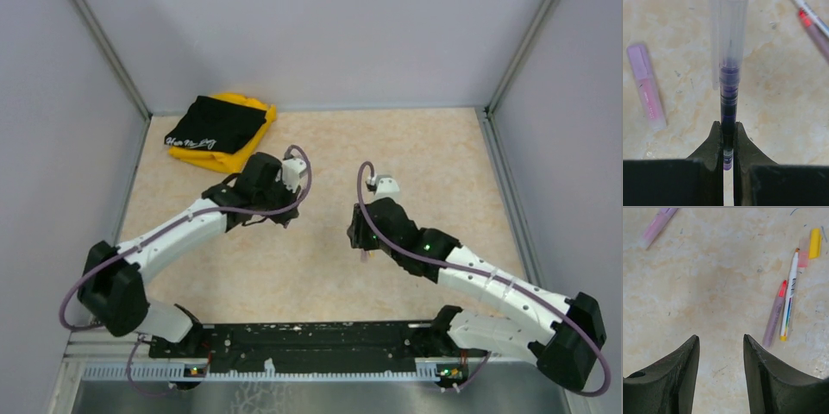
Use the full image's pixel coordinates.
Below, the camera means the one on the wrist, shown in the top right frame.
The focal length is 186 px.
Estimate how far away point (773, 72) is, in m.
0.276
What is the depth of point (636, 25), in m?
0.247
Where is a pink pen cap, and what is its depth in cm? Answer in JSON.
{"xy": [647, 88], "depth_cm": 24.4}
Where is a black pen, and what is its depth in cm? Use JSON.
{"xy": [728, 103], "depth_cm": 10.4}
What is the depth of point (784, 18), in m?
0.268
